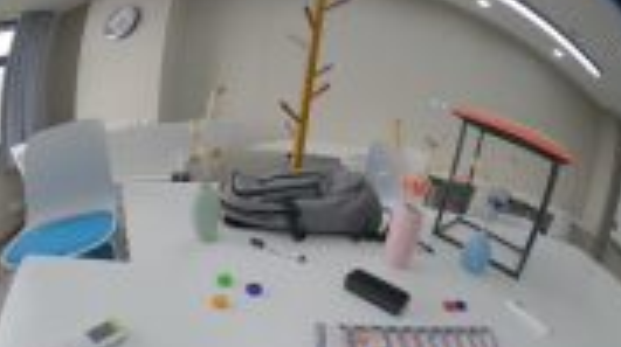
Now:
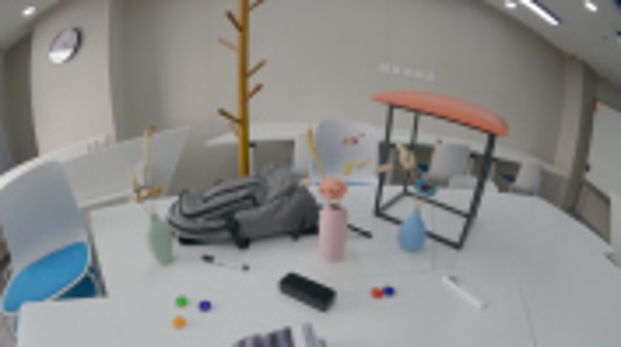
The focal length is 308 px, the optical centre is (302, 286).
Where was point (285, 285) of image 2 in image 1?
[352, 281]
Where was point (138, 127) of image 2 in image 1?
[182, 122]
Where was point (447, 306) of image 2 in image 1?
[515, 329]
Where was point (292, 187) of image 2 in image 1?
[360, 184]
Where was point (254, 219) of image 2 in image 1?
[316, 209]
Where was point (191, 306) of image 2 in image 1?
[236, 287]
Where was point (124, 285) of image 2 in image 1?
[153, 255]
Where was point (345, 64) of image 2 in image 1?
[398, 93]
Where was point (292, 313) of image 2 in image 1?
[360, 313]
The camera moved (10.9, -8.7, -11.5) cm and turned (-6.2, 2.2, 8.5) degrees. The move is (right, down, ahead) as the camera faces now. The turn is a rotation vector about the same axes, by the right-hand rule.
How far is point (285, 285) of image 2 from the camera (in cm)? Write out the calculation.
Match in image 1: (352, 281)
Lens distortion: small
With the camera's turn undone = (352, 281) rotated by (6.2, -2.2, -8.5) degrees = (337, 241)
Shift in x = 337 - 285 = 52 px
Pixels from centre = 337 - 302 = 35 px
Depth = (focal length · move right - pixels from centre · move ahead) / shift = (308 · 10.9 - 35 · (-11.5)) / 52 = (3357.2 - (-402.5)) / 52 = 3759.7 / 52 = 72.3 cm
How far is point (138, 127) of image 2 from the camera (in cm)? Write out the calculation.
Match in image 1: (182, 122)
Lens distortion: too large to triangulate
Depth by eye ≈ 229.9 cm
